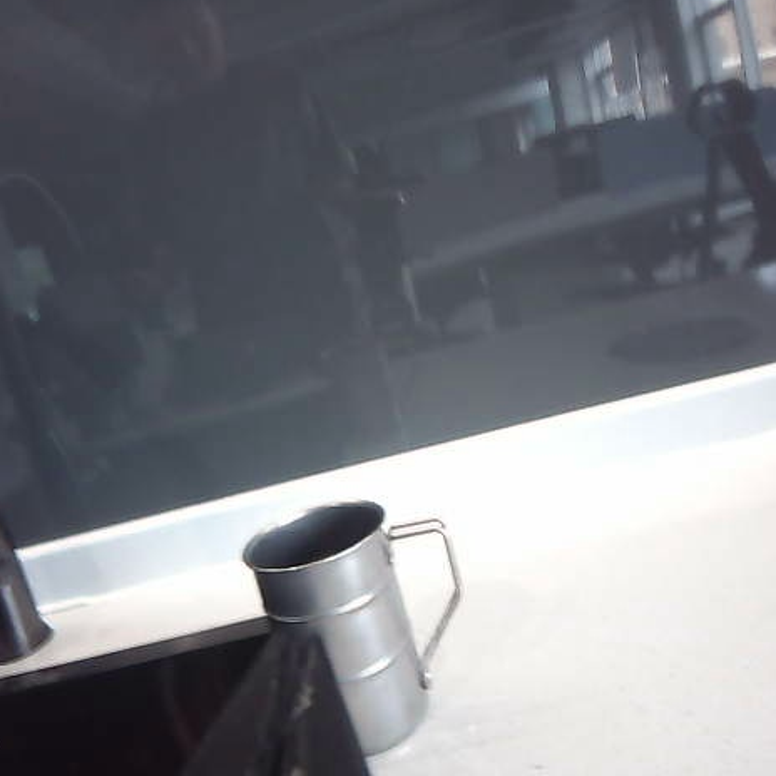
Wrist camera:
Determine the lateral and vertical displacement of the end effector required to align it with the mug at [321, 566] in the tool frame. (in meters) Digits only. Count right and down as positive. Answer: -0.018, 0.179
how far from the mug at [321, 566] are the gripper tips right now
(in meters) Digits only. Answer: 0.262
